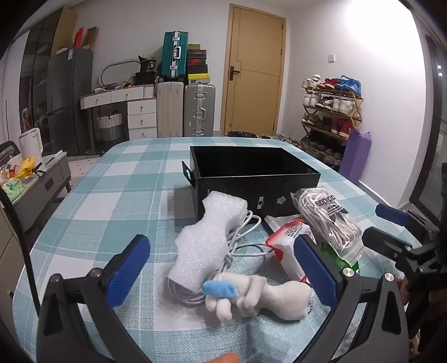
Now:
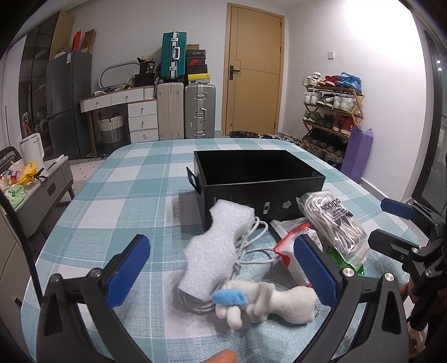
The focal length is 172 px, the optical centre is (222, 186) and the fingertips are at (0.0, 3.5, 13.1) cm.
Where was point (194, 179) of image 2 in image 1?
[189, 173]
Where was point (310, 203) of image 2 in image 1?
[304, 198]
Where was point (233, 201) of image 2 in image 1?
[226, 193]
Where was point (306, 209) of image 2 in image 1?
[300, 204]
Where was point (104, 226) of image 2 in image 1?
[99, 218]
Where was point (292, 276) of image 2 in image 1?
[284, 271]
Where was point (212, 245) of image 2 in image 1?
[203, 235]
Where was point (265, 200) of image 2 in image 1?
[259, 194]
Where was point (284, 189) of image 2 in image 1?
[278, 184]
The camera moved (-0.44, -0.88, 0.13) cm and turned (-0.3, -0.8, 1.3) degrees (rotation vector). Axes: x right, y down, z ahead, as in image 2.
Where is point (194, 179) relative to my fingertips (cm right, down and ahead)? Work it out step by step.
In image 1: (189, 173)
Lens distortion: small
Corrected for the turn = (189, 173) rotated by (0.3, 0.8, -1.3) degrees = (191, 173)
Parallax in y = 173 - 179 = -6 px, too small to triangulate
Depth by eye ≈ 24.0 cm
Right of the camera = (x - centre x) * depth / focal length = (194 - 222) * 24.0 / 172 = -3.9 cm
Down from the camera = (y - centre y) * depth / focal length = (179 - 186) * 24.0 / 172 = -1.0 cm
Offset = (right, down, depth) - fingertips = (-3.9, -1.0, 24.0) - (0.0, 3.5, 13.1) = (-3.9, -4.5, 10.9) cm
Would the fingertips close on that exact spot? no
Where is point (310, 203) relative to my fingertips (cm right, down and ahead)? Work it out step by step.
In image 1: (304, 198)
Lens distortion: too large to triangulate
Depth by eye ≈ 19.4 cm
Right of the camera ≈ 11.0 cm
Down from the camera ≈ 2.1 cm
Offset = (right, down, depth) - fingertips = (11.0, 2.1, 19.4) - (0.0, 3.5, 13.1) = (11.0, -1.4, 6.3) cm
Would the fingertips close on that exact spot? no
